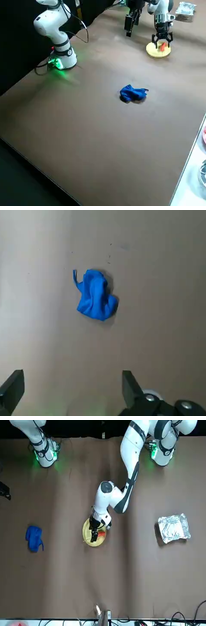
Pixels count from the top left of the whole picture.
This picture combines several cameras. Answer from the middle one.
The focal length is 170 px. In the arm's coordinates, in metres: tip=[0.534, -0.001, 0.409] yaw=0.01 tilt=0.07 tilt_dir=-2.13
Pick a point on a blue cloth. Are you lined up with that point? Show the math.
Blue cloth: at (95, 298)
Going straight down, the gripper lands at: (85, 309)
Gap right in the image ≈ 0.032 m
Gap up in the image ≈ 0.039 m
Image right, in the arm's axes = (cos(yaw), sin(yaw)) = (cos(0.01), sin(0.01)) = (1.000, 0.010)
Image up, in the arm's axes = (-sin(yaw), cos(yaw)) = (-0.010, 1.000)
Move = gap right · image right + gap up · image up = 0.032 · (1.000, 0.010) + 0.039 · (-0.010, 1.000) = (0.032, 0.039) m
Target = tip + move = (0.534, -0.001) + (0.032, 0.039) = (0.566, 0.038) m
Distance to move = √(0.032² + 0.039²) = 0.050 m
Lined up (within 0.02 m)? 0.050 ≥ 0.02, so no
